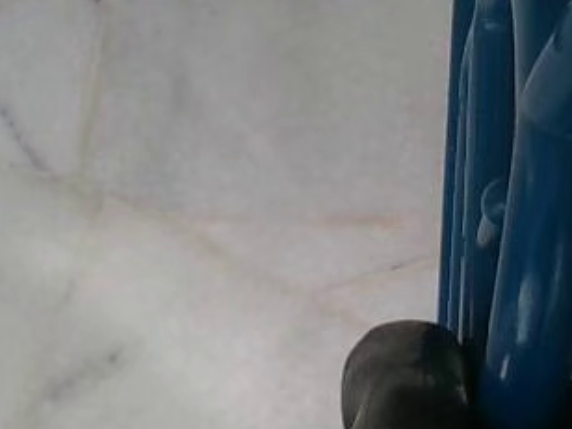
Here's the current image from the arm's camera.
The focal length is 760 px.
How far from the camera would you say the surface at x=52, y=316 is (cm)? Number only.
69.2
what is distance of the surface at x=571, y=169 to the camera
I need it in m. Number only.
0.061
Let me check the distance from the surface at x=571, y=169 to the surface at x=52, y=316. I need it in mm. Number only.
677
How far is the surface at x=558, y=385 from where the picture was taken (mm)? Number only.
64
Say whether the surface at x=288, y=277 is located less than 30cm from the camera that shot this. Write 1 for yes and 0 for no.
0
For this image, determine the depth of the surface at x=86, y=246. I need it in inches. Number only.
26.7
